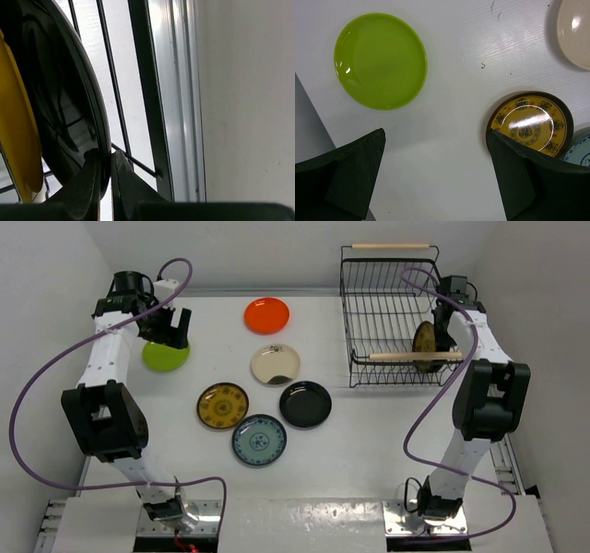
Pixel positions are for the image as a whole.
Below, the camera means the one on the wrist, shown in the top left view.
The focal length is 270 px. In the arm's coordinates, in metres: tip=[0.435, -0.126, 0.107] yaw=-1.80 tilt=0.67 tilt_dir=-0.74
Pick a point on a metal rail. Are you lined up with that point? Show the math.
Metal rail: pixel (172, 50)
Where the gripper would land if lowered straight down: (60, 104)
Gap right in the image ≈ 0.137 m
Gap up in the image ≈ 0.047 m
Image right, in the arm's axes = (cos(yaw), sin(yaw)) = (cos(-1.80), sin(-1.80)) = (-0.227, -0.974)
Image up, in the arm's axes = (-sin(yaw), cos(yaw)) = (0.974, -0.227)
Move = gap right × image right + gap up × image up = 0.137 × (-0.227, -0.974) + 0.047 × (0.974, -0.227) = (0.015, -0.144) m
New position = tip + move = (0.435, -0.126) + (0.015, -0.144) = (0.450, -0.270) m
Distance to move = √(0.015² + (-0.144)²) = 0.145 m
Lined up (within 0.02 m)? 0.145 ≥ 0.02, so no
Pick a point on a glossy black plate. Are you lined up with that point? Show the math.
Glossy black plate: pixel (52, 71)
Where the gripper would land if lowered straight down: (60, 104)
Gap right in the image ≈ -0.023 m
Gap up in the image ≈ 0.044 m
Image right, in the arm's axes = (cos(yaw), sin(yaw)) = (cos(-1.80), sin(-1.80)) = (-0.227, -0.974)
Image up, in the arm's axes = (-sin(yaw), cos(yaw)) = (0.974, -0.227)
Move = gap right × image right + gap up × image up = -0.023 × (-0.227, -0.974) + 0.044 × (0.974, -0.227) = (0.048, 0.012) m
New position = tip + move = (0.435, -0.126) + (0.048, 0.012) = (0.483, -0.114) m
Distance to move = √(0.048² + 0.012²) = 0.049 m
Lined up (within 0.02 m)? 0.049 ≥ 0.02, so no
